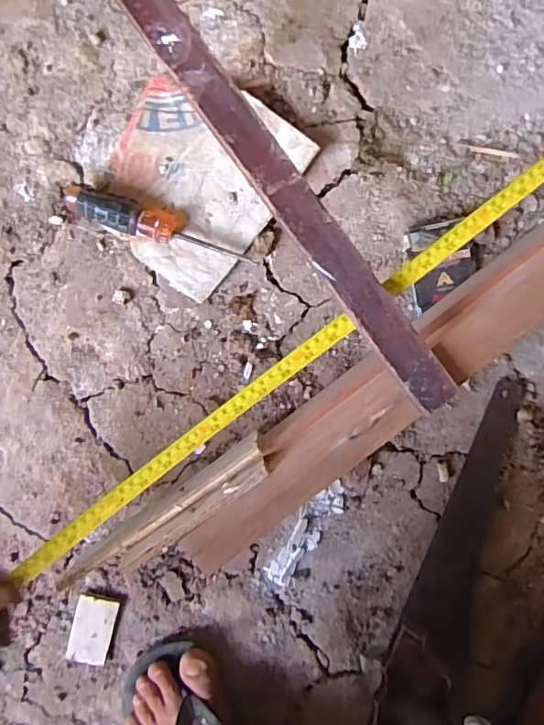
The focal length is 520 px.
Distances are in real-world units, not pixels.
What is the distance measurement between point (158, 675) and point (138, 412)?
27.6 cm

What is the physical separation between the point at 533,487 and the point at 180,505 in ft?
1.273

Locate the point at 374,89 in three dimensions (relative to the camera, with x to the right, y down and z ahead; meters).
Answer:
(0.106, -0.285, 0.543)

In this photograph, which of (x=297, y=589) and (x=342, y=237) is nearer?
(x=342, y=237)

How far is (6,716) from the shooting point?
0.565 m

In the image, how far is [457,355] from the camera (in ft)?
1.477

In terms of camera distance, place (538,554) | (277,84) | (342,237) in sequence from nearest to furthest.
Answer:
(342,237), (277,84), (538,554)

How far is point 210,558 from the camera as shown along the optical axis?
1.519 ft

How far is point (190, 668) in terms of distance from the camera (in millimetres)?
537

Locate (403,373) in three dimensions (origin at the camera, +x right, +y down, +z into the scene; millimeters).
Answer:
(111, 9, 438)

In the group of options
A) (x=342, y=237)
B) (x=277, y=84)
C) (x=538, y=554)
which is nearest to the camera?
(x=342, y=237)

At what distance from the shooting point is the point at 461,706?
1.835 ft

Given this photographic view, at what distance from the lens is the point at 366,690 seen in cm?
57.9

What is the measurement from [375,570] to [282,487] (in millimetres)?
205

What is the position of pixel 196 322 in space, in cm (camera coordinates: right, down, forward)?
(-8.0, -4.2, 55.2)

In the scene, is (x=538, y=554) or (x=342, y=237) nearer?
(x=342, y=237)

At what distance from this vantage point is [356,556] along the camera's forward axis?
0.575 metres

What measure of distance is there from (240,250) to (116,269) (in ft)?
0.433

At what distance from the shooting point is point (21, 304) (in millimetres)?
544

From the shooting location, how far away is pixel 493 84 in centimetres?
55.4

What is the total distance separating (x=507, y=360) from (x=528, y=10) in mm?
370

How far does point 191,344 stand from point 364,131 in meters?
0.288

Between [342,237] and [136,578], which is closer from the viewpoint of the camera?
[342,237]
